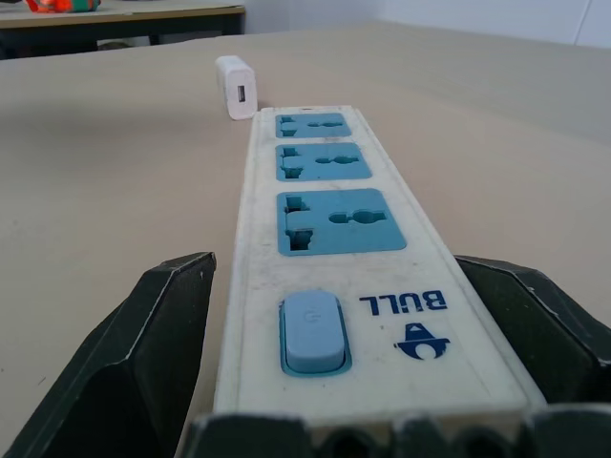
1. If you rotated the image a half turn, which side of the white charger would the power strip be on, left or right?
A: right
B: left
B
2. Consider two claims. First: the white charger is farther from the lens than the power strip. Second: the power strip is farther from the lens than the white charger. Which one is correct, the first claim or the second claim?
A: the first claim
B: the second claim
A
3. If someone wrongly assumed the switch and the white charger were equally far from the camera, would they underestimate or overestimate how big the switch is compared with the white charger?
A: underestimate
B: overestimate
B
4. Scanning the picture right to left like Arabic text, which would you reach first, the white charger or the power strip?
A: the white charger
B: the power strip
B
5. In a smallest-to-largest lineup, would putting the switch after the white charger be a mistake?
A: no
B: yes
B
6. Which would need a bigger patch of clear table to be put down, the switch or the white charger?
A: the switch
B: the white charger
B
